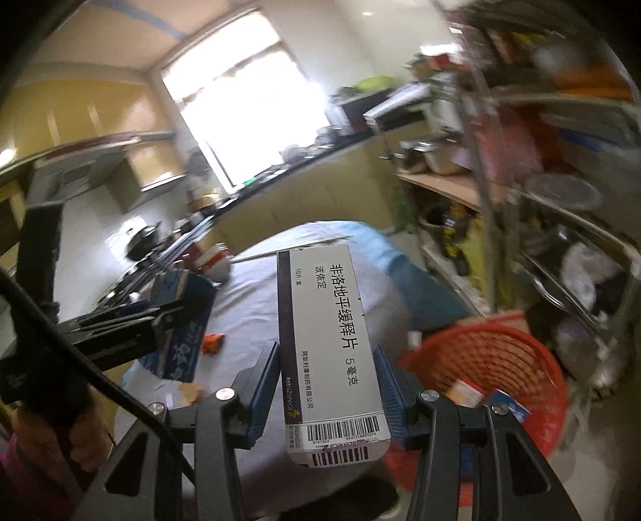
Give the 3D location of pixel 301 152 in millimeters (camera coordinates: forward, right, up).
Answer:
(1611, -169, 944)

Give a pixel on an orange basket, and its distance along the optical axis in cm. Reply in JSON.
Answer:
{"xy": [493, 361], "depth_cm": 29.5}

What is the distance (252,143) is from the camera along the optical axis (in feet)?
6.39

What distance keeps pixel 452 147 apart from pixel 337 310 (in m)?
0.76

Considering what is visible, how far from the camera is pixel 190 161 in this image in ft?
6.22

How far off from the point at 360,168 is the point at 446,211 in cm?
78.1

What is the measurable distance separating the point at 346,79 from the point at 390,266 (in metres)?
2.12

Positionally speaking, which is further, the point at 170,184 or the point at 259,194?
the point at 170,184

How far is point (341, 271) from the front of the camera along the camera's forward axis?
5.68 inches

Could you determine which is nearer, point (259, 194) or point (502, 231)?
point (502, 231)

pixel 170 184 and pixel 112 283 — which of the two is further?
pixel 170 184

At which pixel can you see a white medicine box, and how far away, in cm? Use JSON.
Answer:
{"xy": [331, 345], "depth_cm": 11.5}

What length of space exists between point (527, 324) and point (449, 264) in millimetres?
611

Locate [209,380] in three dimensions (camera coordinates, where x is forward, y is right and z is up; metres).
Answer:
(0.395, -0.212, -0.179)

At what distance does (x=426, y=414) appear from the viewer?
70 mm

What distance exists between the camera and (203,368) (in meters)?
0.43

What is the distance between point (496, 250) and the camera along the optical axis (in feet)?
1.59

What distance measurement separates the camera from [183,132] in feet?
5.74

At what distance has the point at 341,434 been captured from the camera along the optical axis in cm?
8.6
